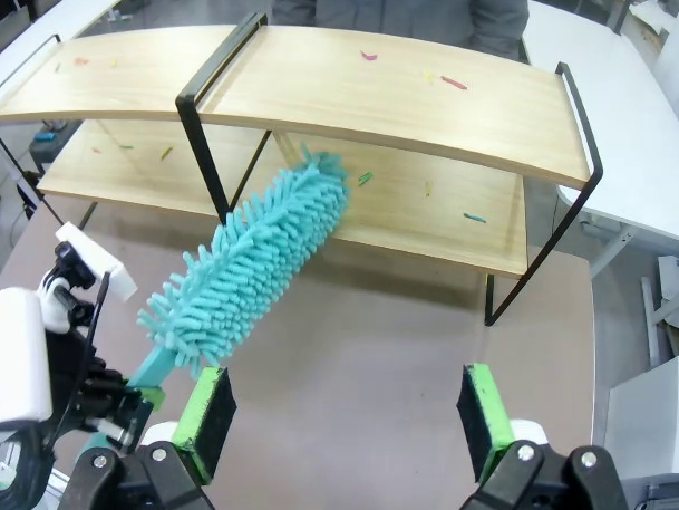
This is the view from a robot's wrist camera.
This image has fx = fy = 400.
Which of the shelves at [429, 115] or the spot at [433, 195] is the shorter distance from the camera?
shelves at [429, 115]
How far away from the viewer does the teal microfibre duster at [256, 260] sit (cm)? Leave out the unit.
37
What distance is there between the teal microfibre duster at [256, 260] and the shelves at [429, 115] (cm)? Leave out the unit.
22
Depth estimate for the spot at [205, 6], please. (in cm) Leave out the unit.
265
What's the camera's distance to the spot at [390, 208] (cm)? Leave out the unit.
53
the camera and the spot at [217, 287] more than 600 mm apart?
No
